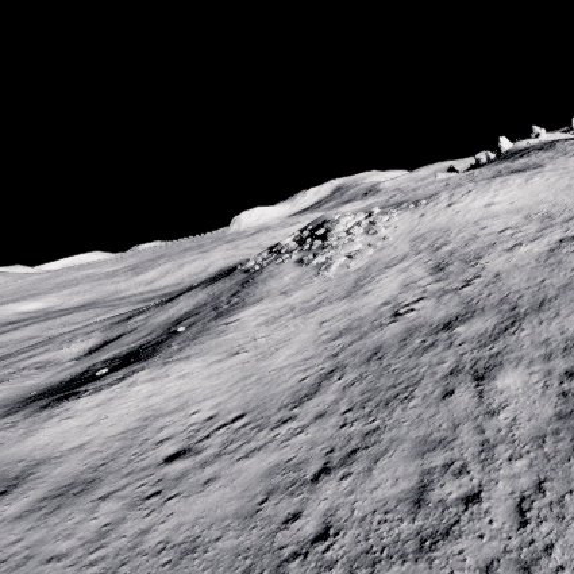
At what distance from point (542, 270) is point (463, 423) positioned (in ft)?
34.8

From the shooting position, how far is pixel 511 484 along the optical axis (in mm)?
8989

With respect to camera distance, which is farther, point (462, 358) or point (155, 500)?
point (462, 358)

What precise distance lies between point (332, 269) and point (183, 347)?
35.6ft

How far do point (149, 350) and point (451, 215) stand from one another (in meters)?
22.1

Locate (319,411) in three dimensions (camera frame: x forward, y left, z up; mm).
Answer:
(14312, -1135, -4178)

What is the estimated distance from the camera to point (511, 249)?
21734 mm

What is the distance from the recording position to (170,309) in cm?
3888

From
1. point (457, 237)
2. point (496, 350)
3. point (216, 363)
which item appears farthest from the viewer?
point (457, 237)

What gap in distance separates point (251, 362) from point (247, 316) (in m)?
6.66

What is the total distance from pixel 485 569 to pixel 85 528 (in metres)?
10.4

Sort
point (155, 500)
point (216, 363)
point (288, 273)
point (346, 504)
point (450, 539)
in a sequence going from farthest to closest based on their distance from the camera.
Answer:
point (288, 273)
point (216, 363)
point (155, 500)
point (346, 504)
point (450, 539)

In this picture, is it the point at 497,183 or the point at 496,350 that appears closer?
the point at 496,350

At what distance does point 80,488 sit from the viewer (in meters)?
14.4

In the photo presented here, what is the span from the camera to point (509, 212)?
1049 inches

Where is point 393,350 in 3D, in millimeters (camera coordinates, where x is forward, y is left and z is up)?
(16459, -4203, -2496)

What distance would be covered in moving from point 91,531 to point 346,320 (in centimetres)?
1302

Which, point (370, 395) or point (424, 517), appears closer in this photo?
point (424, 517)

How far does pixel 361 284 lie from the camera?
81.5 ft

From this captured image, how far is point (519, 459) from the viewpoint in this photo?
953 centimetres

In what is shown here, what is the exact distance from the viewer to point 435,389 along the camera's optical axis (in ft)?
43.3

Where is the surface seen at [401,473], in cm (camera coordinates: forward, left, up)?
(1035, -286, -461)

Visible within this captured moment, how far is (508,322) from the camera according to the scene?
15.4 m
